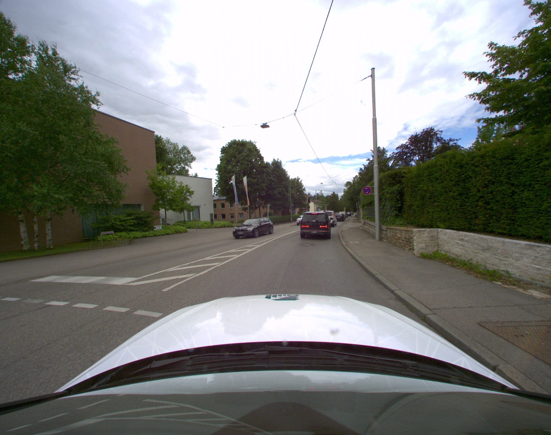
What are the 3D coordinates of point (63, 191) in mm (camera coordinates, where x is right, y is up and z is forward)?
(-9718, 1085, 9293)

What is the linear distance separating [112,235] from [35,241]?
12.7 feet

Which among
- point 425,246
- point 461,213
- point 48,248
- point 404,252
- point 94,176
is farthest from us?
point 48,248

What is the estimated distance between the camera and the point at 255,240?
12.8 metres

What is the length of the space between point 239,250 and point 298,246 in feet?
9.60

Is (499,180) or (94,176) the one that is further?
(94,176)

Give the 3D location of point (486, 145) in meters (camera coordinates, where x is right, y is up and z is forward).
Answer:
(5.35, 1.81, 5.32)

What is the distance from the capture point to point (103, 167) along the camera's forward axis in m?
10.6

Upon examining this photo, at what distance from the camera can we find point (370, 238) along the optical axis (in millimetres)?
11202

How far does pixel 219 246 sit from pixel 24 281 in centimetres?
650

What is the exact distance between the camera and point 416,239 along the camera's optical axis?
681 cm

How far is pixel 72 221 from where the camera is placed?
47.8 ft

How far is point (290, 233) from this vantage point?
1662cm

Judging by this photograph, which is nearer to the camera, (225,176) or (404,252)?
(404,252)

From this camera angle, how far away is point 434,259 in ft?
20.0

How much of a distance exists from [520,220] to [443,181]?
2.46m

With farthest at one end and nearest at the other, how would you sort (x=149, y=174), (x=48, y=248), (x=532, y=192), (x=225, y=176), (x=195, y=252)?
(x=225, y=176) > (x=149, y=174) > (x=48, y=248) > (x=195, y=252) > (x=532, y=192)

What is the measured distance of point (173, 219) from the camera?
28.2m

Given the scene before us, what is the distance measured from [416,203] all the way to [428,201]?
0.74m

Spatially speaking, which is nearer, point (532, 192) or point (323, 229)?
point (532, 192)

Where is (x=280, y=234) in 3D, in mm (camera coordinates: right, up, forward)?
(70, -1375, 16048)

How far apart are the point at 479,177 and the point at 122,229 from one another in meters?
19.7

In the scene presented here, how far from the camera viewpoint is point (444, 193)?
6.58 m
